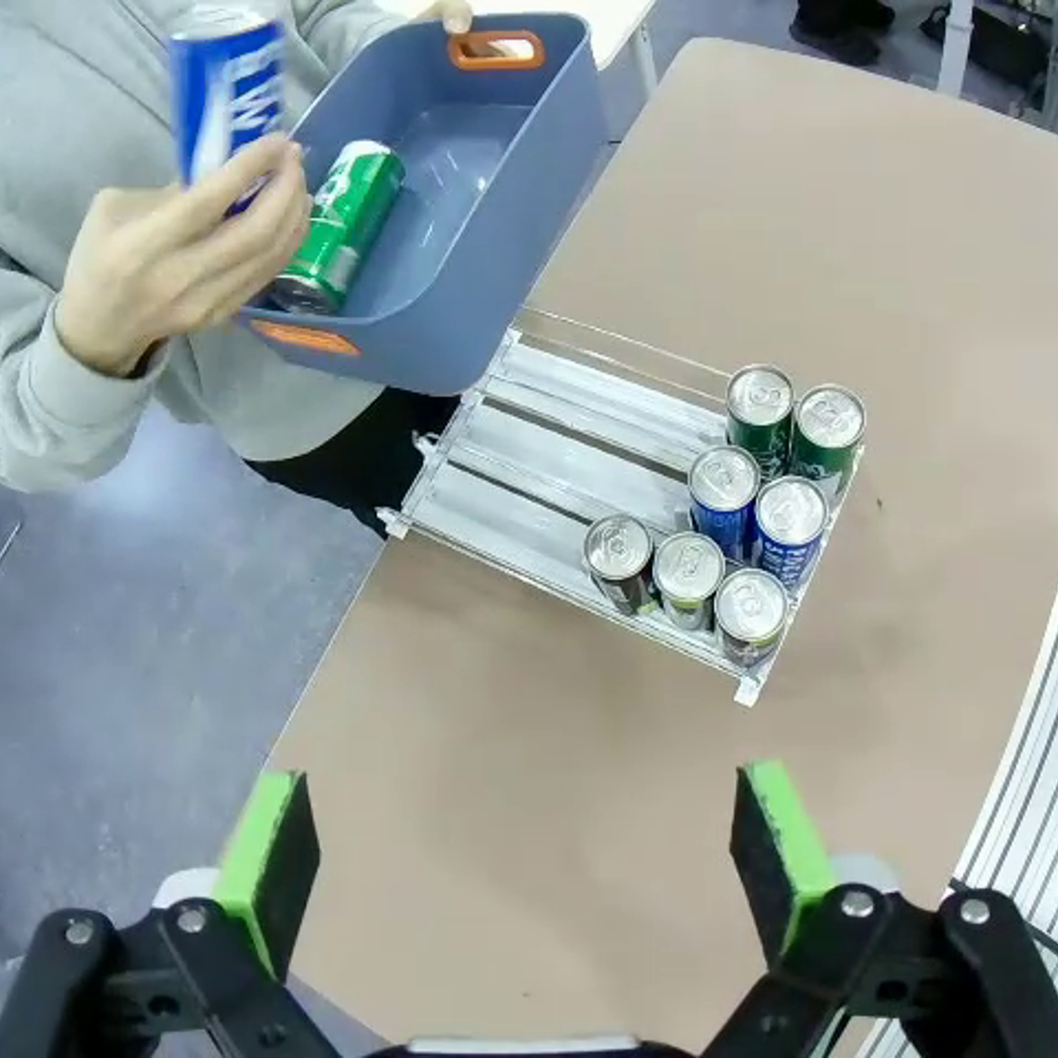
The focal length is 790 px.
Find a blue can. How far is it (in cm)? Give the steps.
Position in the image: (726, 474)
Edges: (693, 498), (752, 505)
Apparent span = √((752 − 693)² + (505 − 498)²) = 59 px
Actual span ≈ 4.2 cm
Distance from the camera = focal length × actual span / apparent span = 790 × 4.2 / 59 = 56.2 cm
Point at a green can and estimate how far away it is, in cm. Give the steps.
Position in the image: (759, 391)
Edges: (728, 422), (792, 422)
Apparent span = 792 − 728 = 64 px
Actual span ≈ 4.8 cm
Distance from the camera = focal length × actual span / apparent span = 790 × 4.8 / 64 = 59.2 cm
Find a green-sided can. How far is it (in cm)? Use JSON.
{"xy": [827, 435], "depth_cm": 54.4}
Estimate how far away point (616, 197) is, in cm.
83.5
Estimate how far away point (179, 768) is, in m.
1.707
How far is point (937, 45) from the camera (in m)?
1.903
